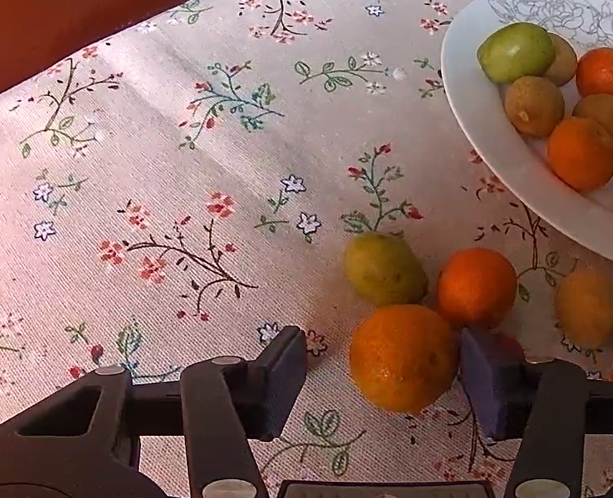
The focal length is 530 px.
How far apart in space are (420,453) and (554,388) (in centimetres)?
8.4

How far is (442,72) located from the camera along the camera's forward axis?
22.9 centimetres

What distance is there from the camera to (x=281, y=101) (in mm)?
234

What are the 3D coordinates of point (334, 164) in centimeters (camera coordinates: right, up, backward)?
(1.1, 3.5, -21.8)

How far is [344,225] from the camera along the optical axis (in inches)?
7.98

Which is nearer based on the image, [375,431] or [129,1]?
[375,431]

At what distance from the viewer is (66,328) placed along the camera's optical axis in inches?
6.82

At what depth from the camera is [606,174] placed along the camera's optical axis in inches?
7.80

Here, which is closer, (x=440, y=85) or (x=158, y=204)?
(x=158, y=204)

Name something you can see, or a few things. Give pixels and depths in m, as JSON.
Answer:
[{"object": "yellow-green fruit", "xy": [385, 269], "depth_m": 0.174}, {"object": "brownish fruit", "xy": [588, 305], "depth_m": 0.169}]

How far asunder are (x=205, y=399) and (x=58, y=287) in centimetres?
11.5

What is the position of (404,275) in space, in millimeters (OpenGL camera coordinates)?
(32, -9, -174)

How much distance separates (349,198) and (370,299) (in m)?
0.048

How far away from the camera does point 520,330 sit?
185mm

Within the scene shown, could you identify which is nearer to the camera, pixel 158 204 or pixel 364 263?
pixel 364 263

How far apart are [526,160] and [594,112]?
4.3 centimetres

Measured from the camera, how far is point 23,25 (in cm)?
21.8

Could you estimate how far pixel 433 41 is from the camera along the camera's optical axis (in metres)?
0.263
